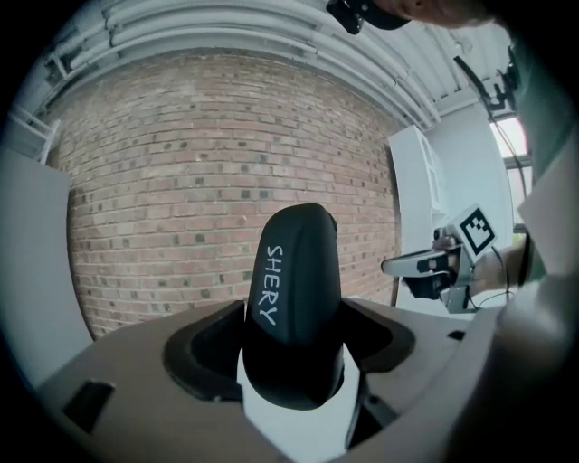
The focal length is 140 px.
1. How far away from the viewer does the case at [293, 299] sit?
Close to 8.8 centimeters.
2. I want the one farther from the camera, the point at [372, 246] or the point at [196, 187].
I think the point at [372, 246].
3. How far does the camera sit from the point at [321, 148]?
Approximately 70.6 centimeters.
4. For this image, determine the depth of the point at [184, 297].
I'd say 46.3 centimeters.
